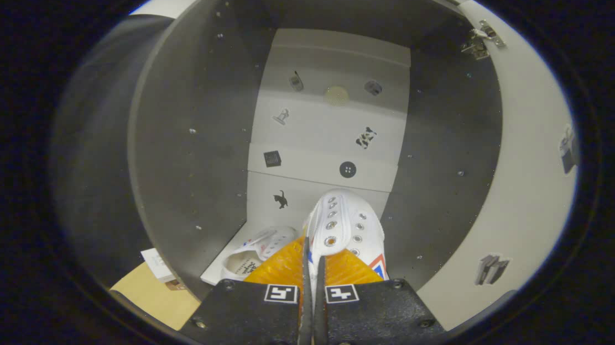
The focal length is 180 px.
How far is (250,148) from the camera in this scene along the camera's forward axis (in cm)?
27.8

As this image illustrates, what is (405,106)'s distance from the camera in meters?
0.243

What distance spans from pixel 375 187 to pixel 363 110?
0.142 meters

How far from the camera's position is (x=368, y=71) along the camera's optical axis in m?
0.234

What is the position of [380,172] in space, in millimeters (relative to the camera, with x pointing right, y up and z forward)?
(115, 0, 272)

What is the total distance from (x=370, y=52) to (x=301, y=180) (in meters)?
0.275

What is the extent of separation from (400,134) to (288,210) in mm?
233

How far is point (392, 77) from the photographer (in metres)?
0.232

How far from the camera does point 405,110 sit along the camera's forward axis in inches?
9.64

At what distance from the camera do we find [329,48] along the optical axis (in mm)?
227

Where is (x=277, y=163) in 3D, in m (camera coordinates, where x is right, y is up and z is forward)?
(-0.046, 0.016, 0.282)

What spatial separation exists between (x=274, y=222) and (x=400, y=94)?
1.082 ft

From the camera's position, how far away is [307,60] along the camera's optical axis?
0.236 meters

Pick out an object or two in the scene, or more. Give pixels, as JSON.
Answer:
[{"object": "cabinet floor", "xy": [211, 274]}, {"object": "small white card", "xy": [157, 263]}, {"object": "white lace-up shoe", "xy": [345, 224]}, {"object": "cabinet door", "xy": [526, 186]}, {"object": "open shoe cabinet", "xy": [194, 147]}]

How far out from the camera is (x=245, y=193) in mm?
296
